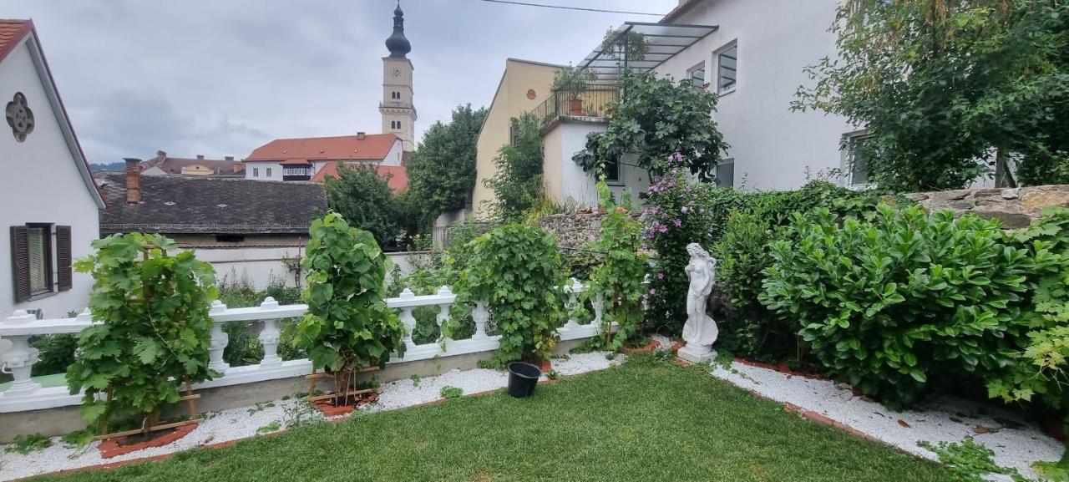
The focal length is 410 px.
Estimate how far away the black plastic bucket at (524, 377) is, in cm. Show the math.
Opposite edges: (523, 361), (523, 397)
Actual span: about 28.9 cm
Span in pixels = 397 - 361 = 36 px
Depth = focal length * actual span / span in pixels = 410 * 28.9 / 36 = 329.1 cm
